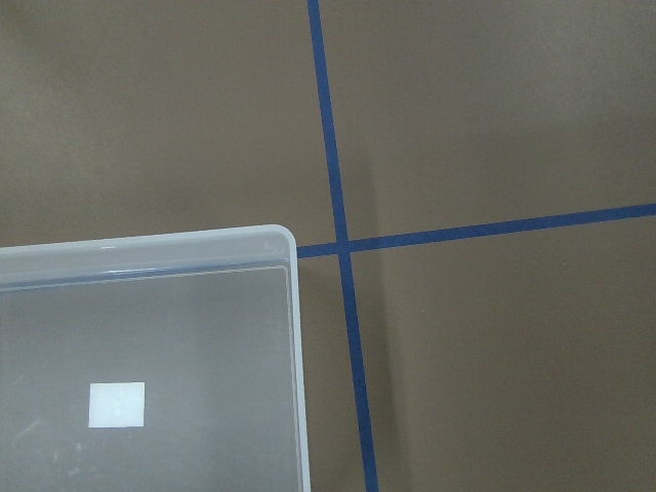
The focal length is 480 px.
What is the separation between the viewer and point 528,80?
0.42 meters

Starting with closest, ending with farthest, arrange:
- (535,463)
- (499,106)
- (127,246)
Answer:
(127,246) → (535,463) → (499,106)

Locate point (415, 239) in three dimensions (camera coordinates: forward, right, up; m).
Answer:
(0.401, 0.073, 0.008)

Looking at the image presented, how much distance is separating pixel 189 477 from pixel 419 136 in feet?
1.11

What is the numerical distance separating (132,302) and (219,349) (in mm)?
83

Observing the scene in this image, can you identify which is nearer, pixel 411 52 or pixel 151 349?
pixel 151 349

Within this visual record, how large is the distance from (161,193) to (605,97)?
394 millimetres

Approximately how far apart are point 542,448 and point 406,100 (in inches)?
12.11

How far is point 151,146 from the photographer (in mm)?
416

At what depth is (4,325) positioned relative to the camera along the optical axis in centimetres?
39.6

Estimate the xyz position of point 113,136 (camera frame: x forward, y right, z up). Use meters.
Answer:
(0.417, -0.188, 0.098)

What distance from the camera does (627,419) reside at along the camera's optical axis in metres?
0.38

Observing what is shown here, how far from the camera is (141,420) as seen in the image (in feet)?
1.26

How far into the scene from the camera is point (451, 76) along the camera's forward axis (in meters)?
0.42

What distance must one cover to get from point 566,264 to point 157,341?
0.34 metres

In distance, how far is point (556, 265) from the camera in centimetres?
39.6

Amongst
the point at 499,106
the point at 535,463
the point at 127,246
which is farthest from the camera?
the point at 499,106

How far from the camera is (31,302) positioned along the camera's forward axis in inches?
15.68

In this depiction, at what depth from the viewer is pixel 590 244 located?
398 millimetres

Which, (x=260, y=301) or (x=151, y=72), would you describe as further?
(x=151, y=72)

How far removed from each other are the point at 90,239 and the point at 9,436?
17.1 centimetres

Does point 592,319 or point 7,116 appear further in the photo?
point 7,116

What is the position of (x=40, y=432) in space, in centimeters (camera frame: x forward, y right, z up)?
(38.4, -23.3, -14.8)
